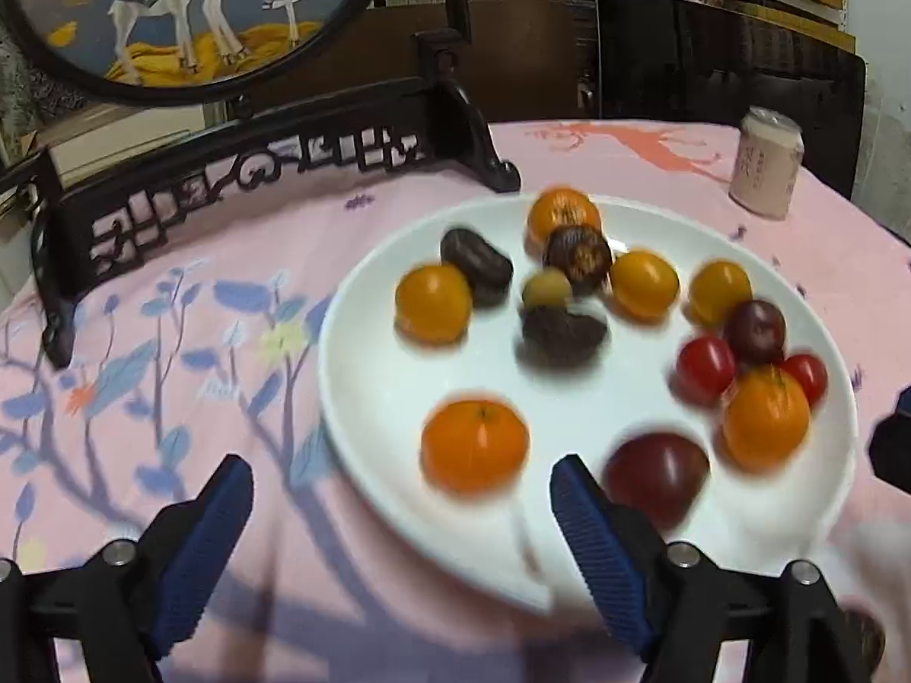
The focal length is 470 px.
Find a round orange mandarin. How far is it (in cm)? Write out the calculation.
Location: (474, 448)
Endpoints: (420, 447), (528, 447)
Size in pixels = 528 - 420 = 108 px
Actual size: about 3.8 cm
Depth = focal length * actual size / size in pixels = 470 * 3.8 / 108 = 16.5 cm
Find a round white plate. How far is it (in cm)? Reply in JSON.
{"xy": [385, 462], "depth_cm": 16.3}
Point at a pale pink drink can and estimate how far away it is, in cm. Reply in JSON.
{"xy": [767, 161], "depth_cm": 28.9}
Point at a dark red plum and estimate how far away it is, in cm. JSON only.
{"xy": [659, 473], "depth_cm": 12.5}
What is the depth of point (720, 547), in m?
0.130
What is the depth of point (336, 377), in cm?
18.5
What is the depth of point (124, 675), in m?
0.044
